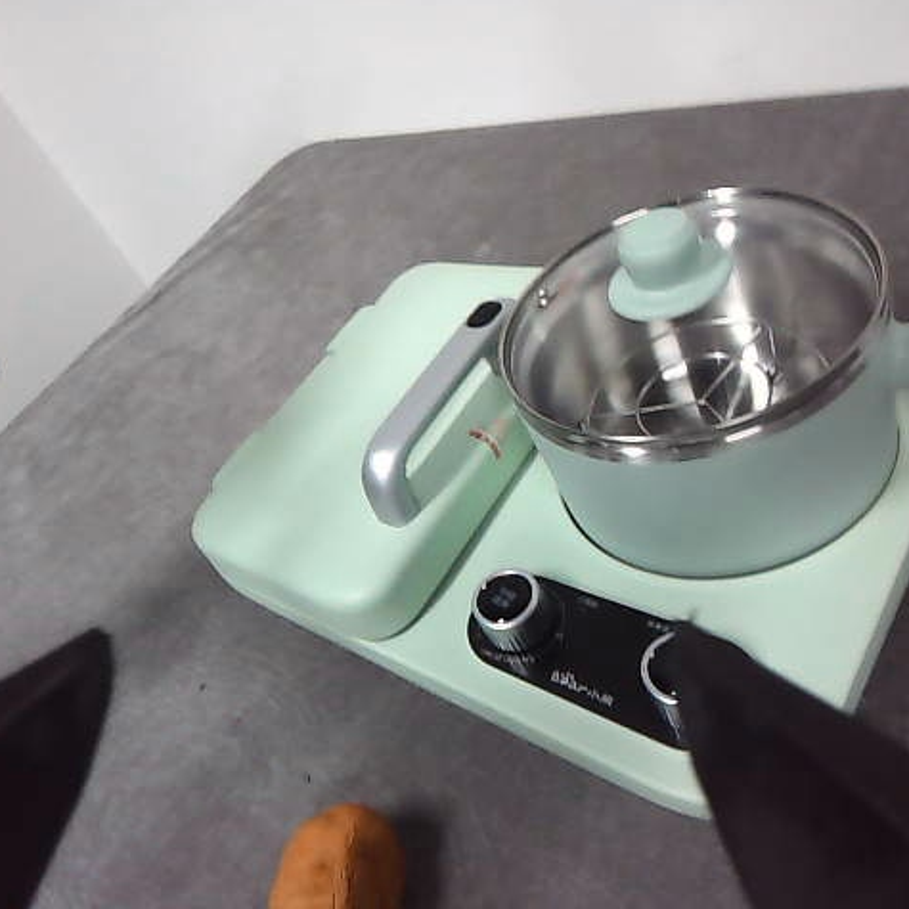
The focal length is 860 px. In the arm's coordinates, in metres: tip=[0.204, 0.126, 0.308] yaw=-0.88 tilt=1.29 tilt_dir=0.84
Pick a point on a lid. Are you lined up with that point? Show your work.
Lid: pixel (703, 335)
Going straight down, the gripper lands: below the image
Error right in the image ≈ 0.075 m
Error up in the image ≈ 0.235 m
Image right, in the arm's axes = (cos(yaw), sin(yaw)) = (cos(-0.88), sin(-0.88)) = (0.637, -0.771)
Image up, in the arm's axes = (-sin(yaw), cos(yaw)) = (0.771, 0.637)
Move = error right × image right + error up × image up = 0.075 × (0.637, -0.771) + 0.235 × (0.771, 0.637) = (0.229, 0.092) m
Goal = tip + move = (0.204, 0.126) + (0.229, 0.092) = (0.433, 0.218) m
Distance to move = √(0.229² + 0.092²) = 0.247 m
Lined up (within 0.02 m)? 0.247 ≥ 0.02, so no
